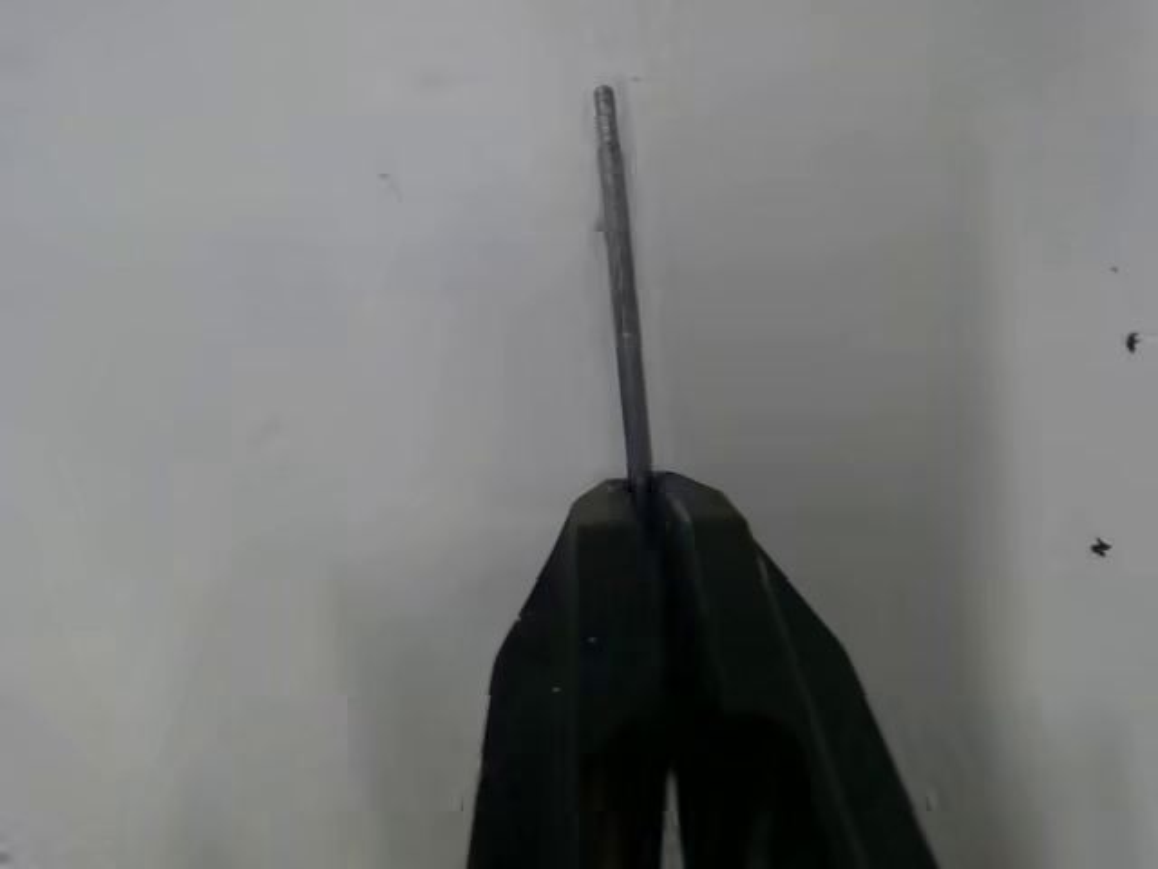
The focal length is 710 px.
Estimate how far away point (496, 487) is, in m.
0.104
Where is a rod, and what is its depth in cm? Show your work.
Position in the image: (619, 272)
Edge pixels: (602, 86), (644, 507)
Size in the image = √((644 - 602)² + (507 - 86)²) = 423 px
Actual size ≈ 5.8 cm
Depth = focal length · actual size / size in the image = 710 · 5.8 / 423 = 9.7 cm
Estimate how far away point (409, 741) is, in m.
0.108
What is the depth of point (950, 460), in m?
0.107
